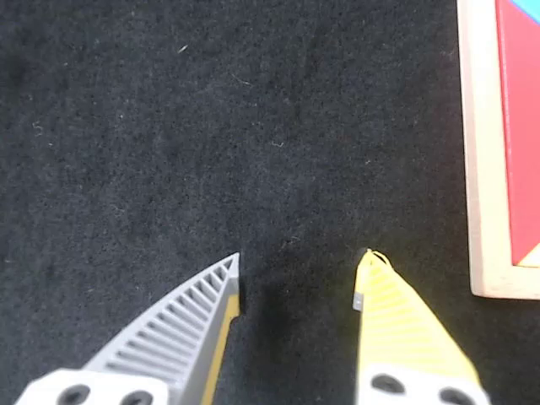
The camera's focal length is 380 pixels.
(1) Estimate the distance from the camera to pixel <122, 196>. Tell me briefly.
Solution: Roughly 14.1 cm from the viewpoint.
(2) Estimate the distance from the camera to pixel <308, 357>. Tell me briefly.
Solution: Roughly 13.0 cm from the viewpoint.
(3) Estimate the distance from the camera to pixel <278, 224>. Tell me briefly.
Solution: Roughly 13.7 cm from the viewpoint.
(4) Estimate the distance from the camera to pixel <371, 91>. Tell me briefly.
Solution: Roughly 14.2 cm from the viewpoint.
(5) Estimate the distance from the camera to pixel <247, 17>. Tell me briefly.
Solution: Roughly 14.9 cm from the viewpoint.
